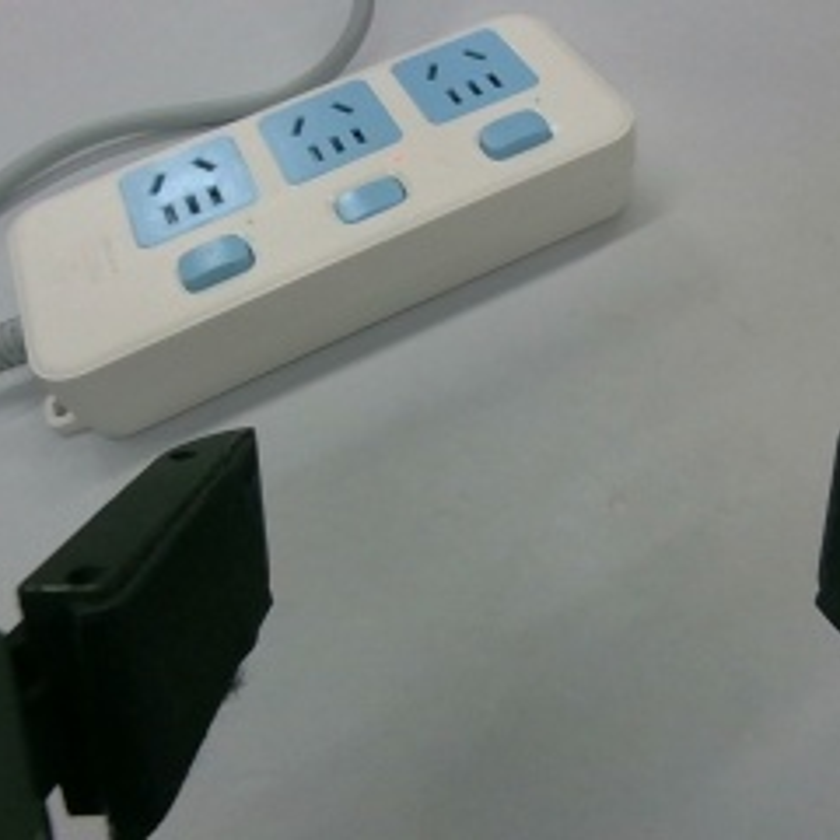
[request] Along whichever side is longest, how long is the power strip, in inches? Digits only.
[reply] 6
[request] The power strip — depth, in inches? Digits only.
[reply] 7
